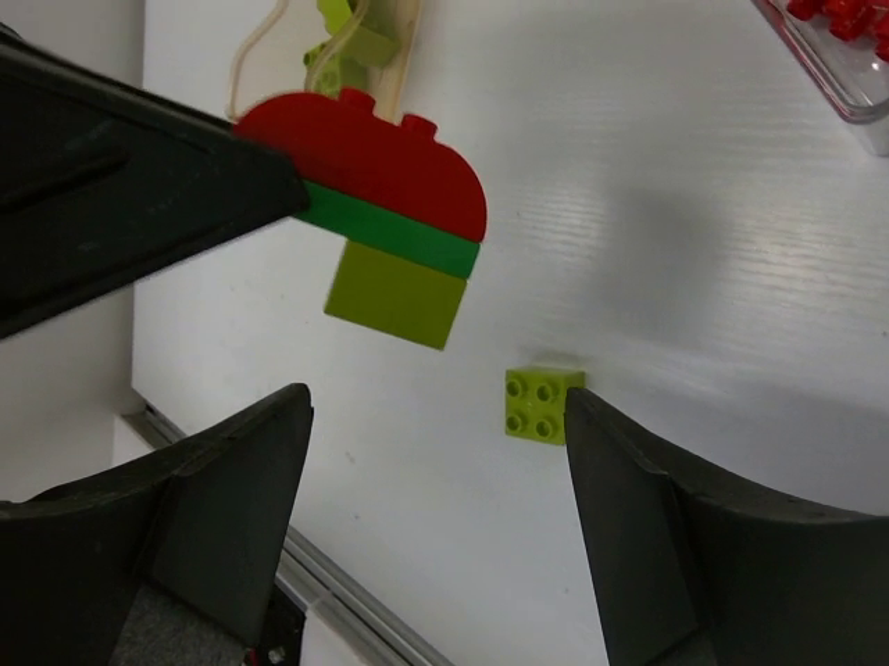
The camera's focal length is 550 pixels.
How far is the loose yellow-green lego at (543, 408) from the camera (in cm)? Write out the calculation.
Physical span ≈ 3.3 cm
Edge pixels: (541, 442), (546, 369)
Span in the image = √((546 - 541)² + (442 - 369)²) = 73 px
Depth = focal length × physical span / span in the image = 550 × 3.3 / 73 = 24.9 cm
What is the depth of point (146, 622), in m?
0.07
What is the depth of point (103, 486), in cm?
8.0
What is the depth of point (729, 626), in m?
0.06
